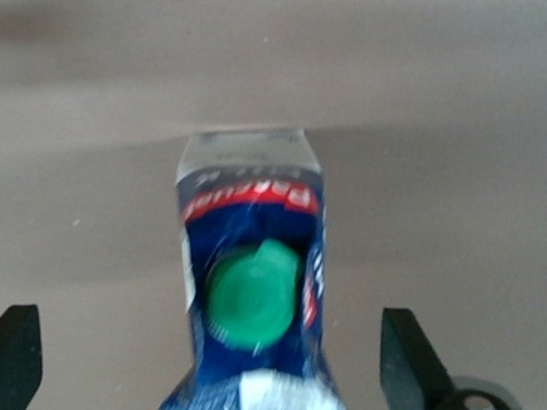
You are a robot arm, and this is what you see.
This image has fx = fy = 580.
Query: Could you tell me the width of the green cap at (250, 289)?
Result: I'd put it at 3.0 cm.
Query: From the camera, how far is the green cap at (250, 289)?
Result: It's roughly 19.5 cm from the lens.
